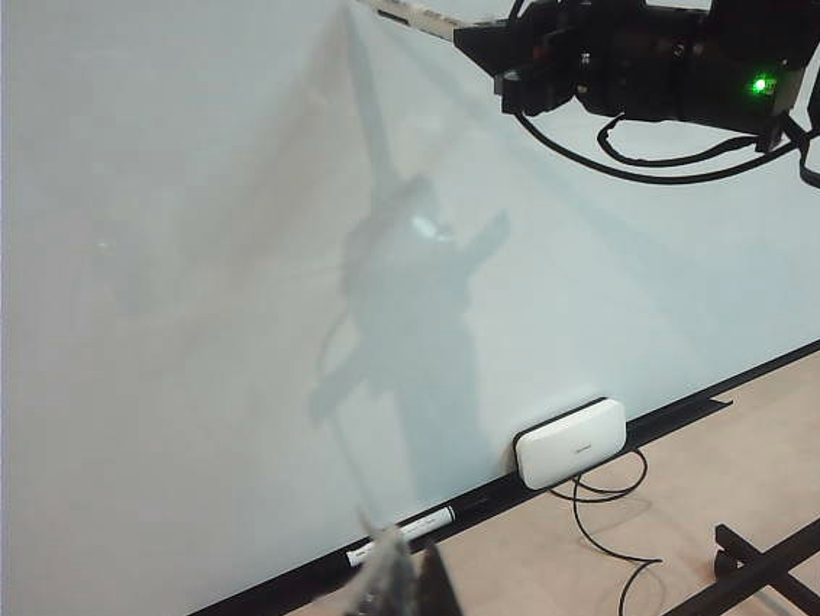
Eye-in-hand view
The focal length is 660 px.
Distance from the jaw tips to the marker at pixel (410, 15) along the approach axis? Don't use digits.
=> forty-one centimetres
How much higher or lower than the tool line is the marker at pixel (410, 15), as seen by the wrist camera? Don't use digits.
=> up by three centimetres
State whether the marker at pixel (410, 15) appears left or right of the gripper.
=> left
